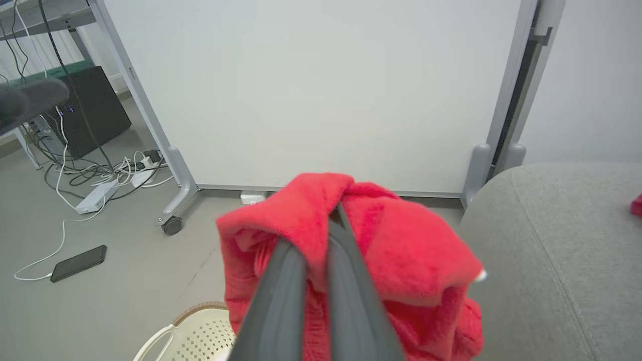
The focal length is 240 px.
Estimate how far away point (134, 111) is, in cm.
210.6
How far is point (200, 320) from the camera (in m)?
0.442
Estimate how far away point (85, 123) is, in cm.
154.2
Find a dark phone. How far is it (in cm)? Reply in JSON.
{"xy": [81, 262], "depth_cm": 75.9}
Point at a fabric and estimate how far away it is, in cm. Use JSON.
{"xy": [551, 229], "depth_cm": 26.2}
